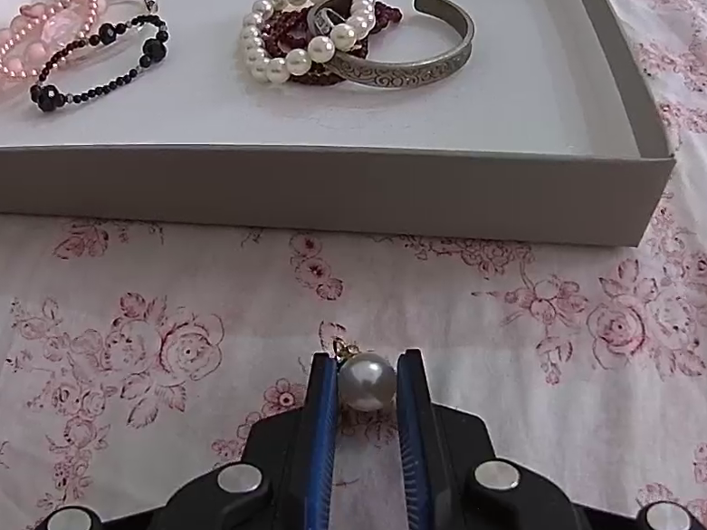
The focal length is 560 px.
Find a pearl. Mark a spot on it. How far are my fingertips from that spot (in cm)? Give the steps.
Where the fingertips would meet: at (372, 383), depth ~ 12.9 cm
Pearl: at (367, 382), depth ~ 11.8 cm
Forward = object depth - fingertip depth = 11.8 - 12.9 = -1.1 cm
Right of the fingertips ~ -0.1 cm
Down from the fingertips ~ -0.3 cm
Straight-line distance = sqrt(forward**2 + right**2 + down**2) = sqrt((-1.1)**2 + (-0.1)**2 + (-0.3)**2) = 1.1 cm
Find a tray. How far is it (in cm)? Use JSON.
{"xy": [234, 186], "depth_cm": 14.3}
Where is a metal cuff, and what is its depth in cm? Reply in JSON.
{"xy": [415, 54], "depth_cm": 21.1}
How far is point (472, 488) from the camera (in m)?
0.074
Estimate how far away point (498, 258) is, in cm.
15.0
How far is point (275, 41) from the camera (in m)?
0.214
